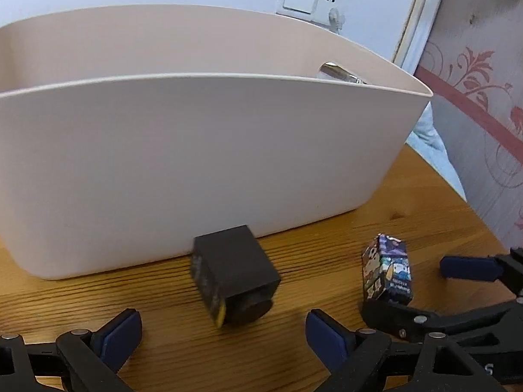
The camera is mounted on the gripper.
The black cube at (236, 277) vs the beige plastic bin at (123, 132): smaller in real life is the black cube.
If the robot picked up the beige plastic bin at (123, 132), it would carry it to the black cube at (236, 277) by moving it to the right in the frame.
In this shot, the vertical image direction of the beige plastic bin at (123, 132) with respect to the black cube at (236, 277) is up.
toward the black cube at (236, 277), the camera-relative depth direction for the beige plastic bin at (123, 132): farther
